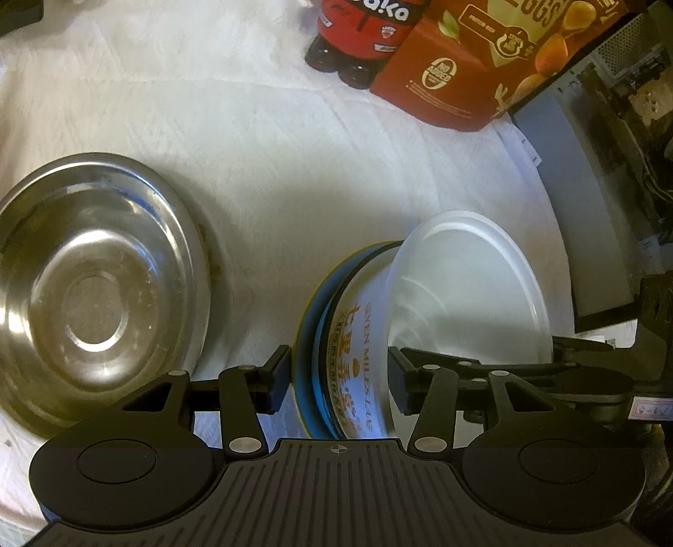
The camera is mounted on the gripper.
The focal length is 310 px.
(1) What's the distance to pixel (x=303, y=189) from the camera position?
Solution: 25.6 centimetres
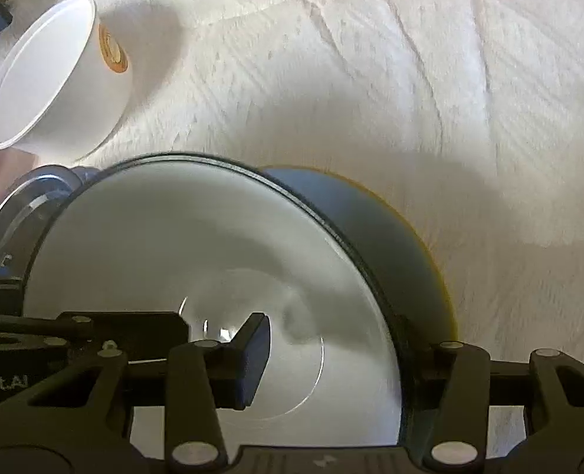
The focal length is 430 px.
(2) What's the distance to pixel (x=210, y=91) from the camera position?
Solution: 30.7 centimetres
